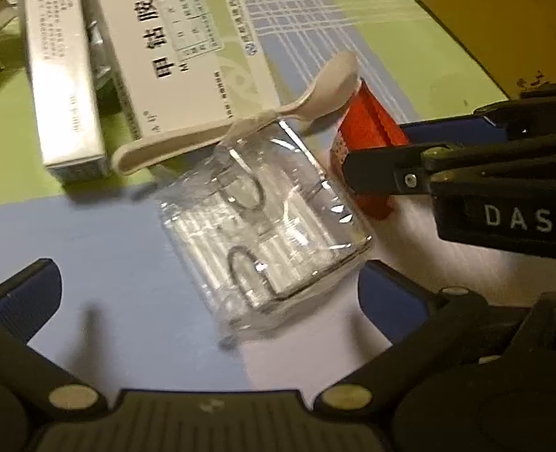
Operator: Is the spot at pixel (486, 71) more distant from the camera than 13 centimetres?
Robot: yes
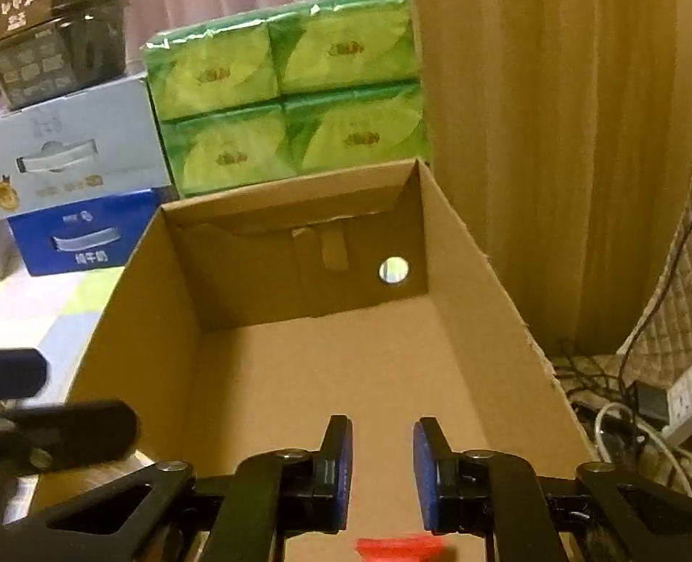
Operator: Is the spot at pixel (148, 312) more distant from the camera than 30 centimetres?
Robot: yes
